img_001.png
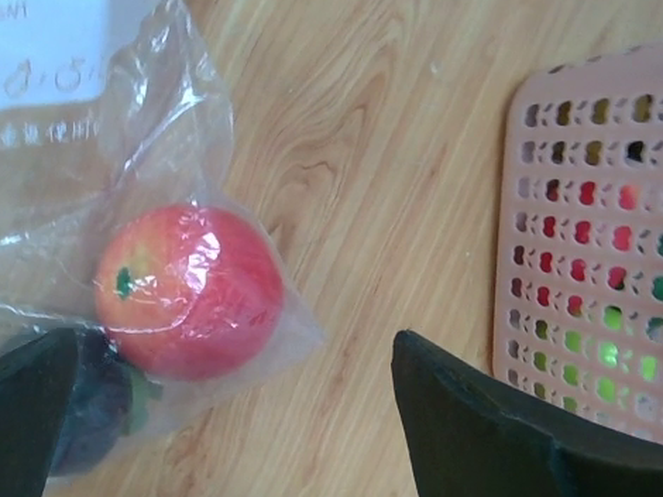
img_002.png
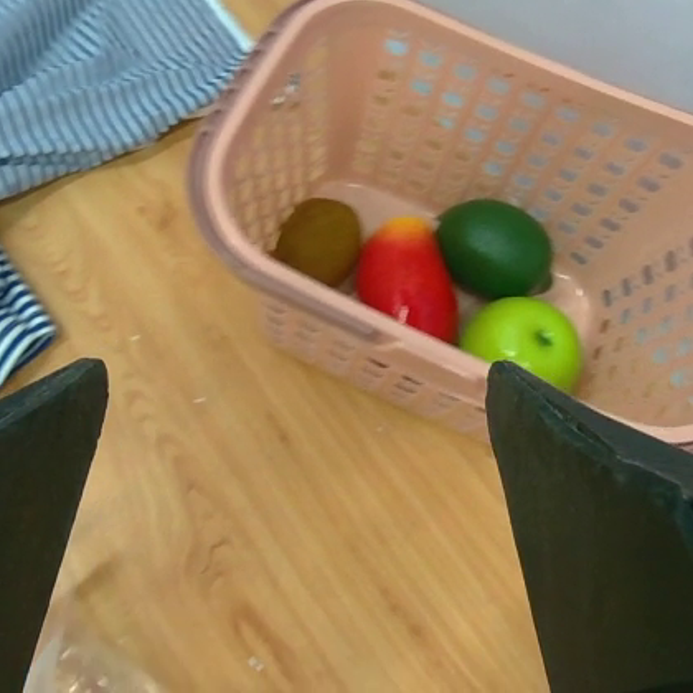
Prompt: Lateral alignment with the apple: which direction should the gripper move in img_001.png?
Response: left

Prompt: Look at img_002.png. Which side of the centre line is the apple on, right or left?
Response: right

